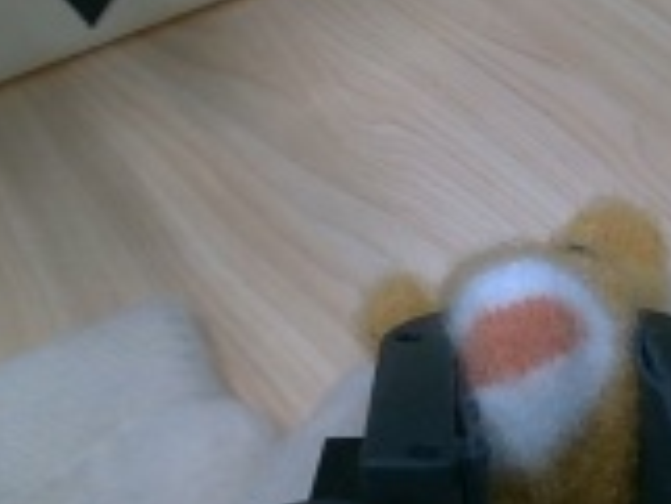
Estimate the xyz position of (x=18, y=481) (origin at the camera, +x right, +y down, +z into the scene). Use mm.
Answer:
(-83, 61, 249)

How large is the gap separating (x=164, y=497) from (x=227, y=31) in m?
0.234

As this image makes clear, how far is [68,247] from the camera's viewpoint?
32.7cm

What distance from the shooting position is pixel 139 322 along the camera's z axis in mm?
277

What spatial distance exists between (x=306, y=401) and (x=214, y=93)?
15.3cm

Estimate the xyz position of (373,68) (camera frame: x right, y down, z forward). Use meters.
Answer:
(0.016, -0.073, 0.370)

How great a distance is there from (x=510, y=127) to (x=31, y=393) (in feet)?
0.615

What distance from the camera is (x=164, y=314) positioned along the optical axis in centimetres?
27.8

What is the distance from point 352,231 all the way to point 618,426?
0.741 ft

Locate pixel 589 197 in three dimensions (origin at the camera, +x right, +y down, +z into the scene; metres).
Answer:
(0.088, -0.019, 0.306)

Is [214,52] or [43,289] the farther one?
[214,52]

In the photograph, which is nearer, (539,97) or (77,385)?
(77,385)

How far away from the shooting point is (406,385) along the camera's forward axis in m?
0.087

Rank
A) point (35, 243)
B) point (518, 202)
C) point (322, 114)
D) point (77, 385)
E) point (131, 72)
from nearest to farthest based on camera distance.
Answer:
point (77, 385) < point (518, 202) < point (35, 243) < point (322, 114) < point (131, 72)

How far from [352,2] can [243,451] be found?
24.0 centimetres

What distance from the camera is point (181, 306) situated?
28.3 cm

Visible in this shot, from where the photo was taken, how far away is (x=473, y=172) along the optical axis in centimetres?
32.2

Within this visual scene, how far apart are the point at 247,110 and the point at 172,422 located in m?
0.161

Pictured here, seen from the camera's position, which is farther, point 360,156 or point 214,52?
point 214,52

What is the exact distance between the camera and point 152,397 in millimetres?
251

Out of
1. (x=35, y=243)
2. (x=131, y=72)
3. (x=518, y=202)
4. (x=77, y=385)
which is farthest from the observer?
(x=131, y=72)

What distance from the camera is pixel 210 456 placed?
0.734 feet

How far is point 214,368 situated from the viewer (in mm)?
267
